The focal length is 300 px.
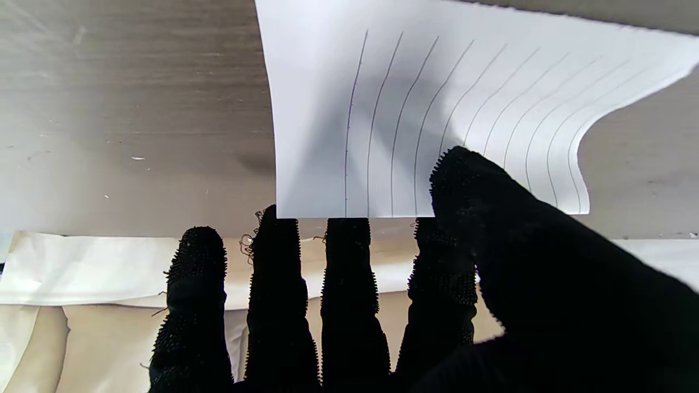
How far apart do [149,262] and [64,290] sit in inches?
7.56

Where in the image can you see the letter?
(437, 108)

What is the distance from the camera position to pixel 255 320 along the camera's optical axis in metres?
0.09

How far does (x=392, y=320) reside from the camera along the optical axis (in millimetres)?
573

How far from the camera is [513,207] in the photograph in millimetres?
65

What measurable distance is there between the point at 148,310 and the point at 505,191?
67.2 centimetres

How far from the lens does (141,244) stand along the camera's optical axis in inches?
22.14

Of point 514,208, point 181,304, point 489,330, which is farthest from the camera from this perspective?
point 489,330

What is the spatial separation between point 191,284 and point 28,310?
785mm

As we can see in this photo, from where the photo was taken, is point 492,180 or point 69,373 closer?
point 492,180

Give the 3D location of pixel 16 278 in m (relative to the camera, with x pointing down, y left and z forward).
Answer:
(0.164, 0.653, 0.580)

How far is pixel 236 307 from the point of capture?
56.0 cm

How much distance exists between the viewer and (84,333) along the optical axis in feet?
1.84

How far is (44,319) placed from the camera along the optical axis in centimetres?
57.7

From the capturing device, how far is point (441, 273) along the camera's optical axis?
0.10 metres

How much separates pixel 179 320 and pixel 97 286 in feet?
2.16

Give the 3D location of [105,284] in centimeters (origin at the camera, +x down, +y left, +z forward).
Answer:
(17.0, 46.1, 57.0)

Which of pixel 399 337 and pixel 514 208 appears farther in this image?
pixel 399 337
